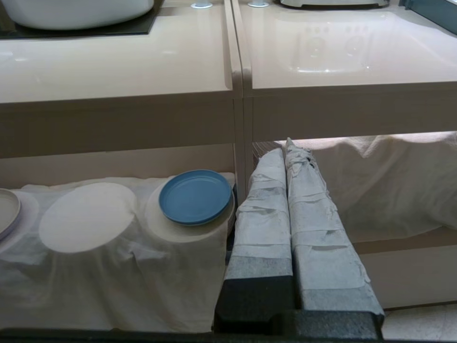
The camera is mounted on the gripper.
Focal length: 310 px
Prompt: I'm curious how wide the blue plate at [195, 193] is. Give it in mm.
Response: 195 millimetres

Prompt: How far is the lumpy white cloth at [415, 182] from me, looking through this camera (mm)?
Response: 781 millimetres

